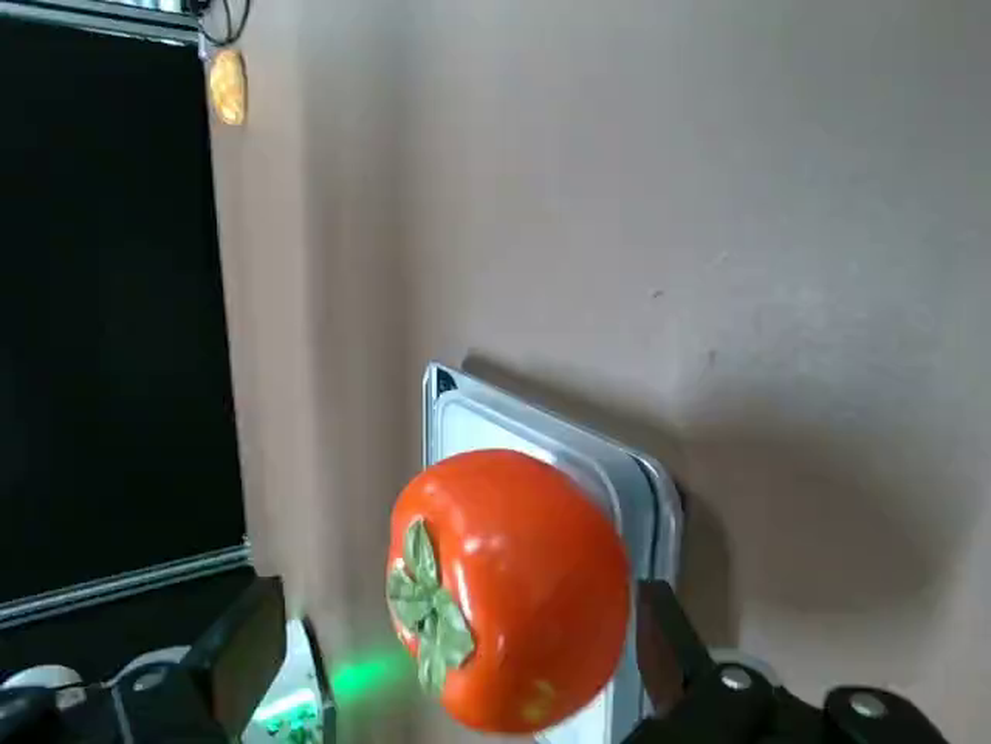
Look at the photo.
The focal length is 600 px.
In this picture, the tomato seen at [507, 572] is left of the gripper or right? right
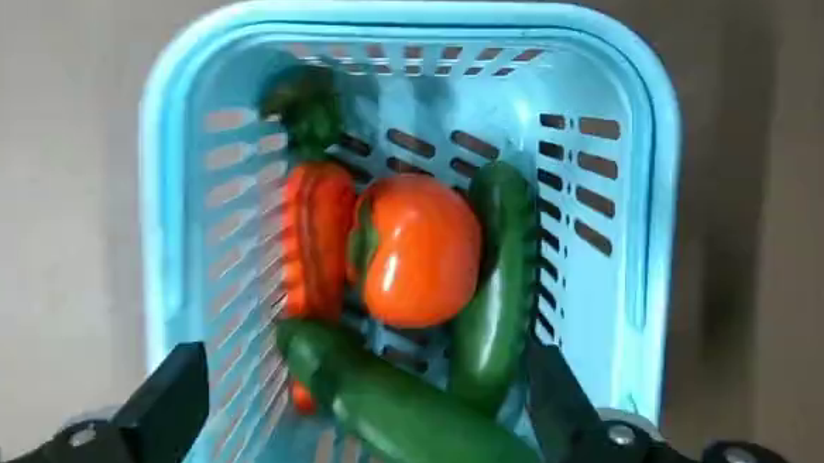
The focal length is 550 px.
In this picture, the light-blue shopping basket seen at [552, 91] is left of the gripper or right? right
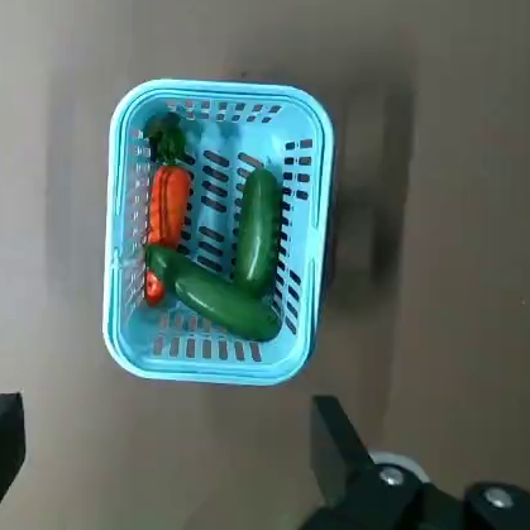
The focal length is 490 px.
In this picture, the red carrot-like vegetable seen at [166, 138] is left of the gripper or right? left
